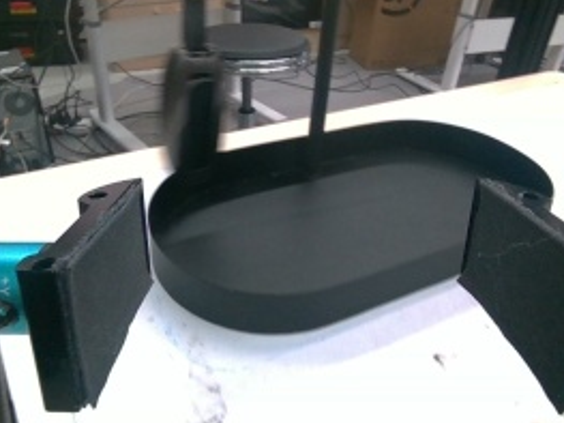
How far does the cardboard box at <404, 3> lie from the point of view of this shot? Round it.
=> About 102 in.
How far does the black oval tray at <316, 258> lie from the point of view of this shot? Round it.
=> About 12 in.
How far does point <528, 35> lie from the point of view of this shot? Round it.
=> About 53 in.
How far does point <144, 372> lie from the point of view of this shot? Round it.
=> About 9 in.
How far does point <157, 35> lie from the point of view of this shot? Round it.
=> About 70 in.
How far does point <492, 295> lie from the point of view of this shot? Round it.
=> About 4 in.
